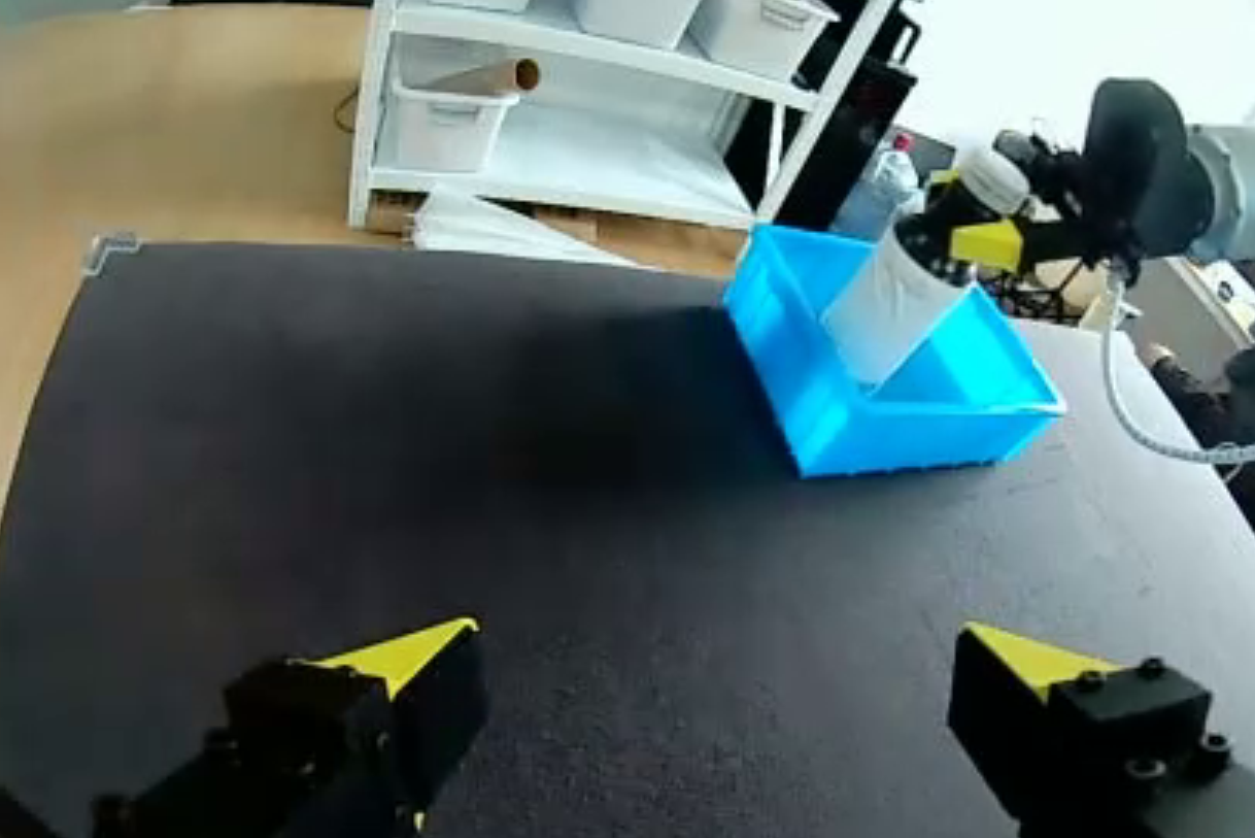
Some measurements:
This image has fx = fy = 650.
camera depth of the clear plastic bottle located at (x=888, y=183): 76 inches
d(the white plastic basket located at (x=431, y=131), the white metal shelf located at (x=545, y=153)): 14 inches
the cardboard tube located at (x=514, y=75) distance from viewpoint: 49 inches
